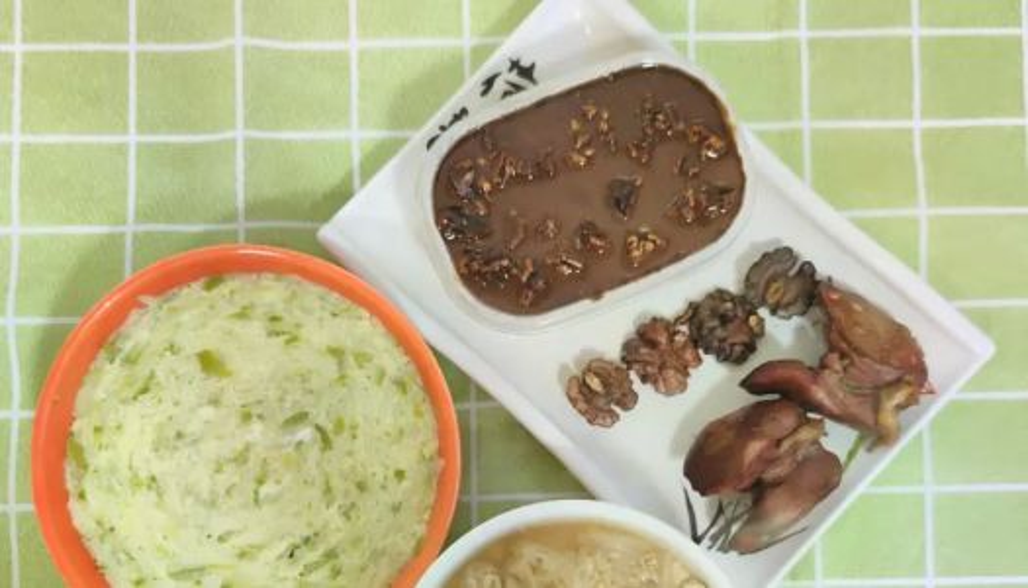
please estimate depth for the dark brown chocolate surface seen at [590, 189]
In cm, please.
80.9 cm.
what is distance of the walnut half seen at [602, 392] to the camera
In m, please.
0.819 m.
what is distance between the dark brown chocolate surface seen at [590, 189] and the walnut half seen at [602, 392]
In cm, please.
8.9 cm.
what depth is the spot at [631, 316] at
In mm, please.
836 mm.
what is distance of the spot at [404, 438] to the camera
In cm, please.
77.7 cm.
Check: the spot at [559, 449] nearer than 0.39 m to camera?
Nope.
